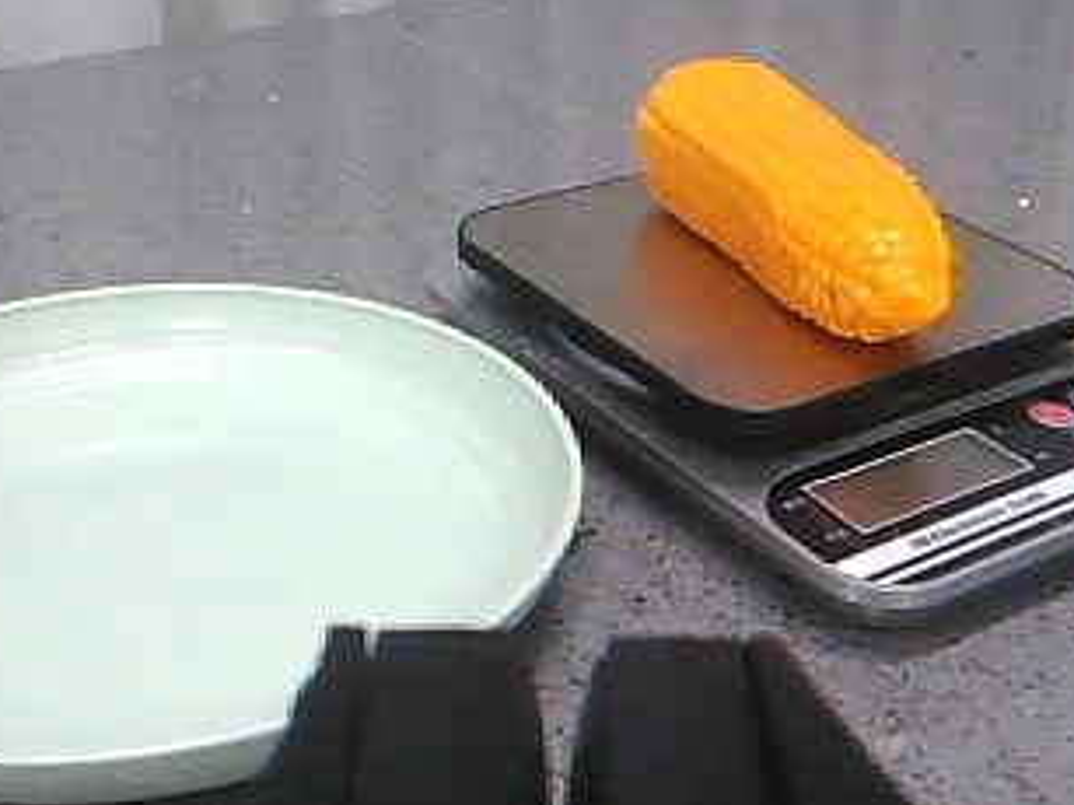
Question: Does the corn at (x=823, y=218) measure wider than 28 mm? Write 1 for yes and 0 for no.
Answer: 1

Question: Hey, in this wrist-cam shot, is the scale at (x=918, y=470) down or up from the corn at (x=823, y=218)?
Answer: down

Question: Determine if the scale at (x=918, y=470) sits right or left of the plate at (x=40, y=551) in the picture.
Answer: right

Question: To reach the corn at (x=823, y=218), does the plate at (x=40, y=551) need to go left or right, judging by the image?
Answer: right

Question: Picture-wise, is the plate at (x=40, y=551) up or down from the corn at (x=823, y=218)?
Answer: down

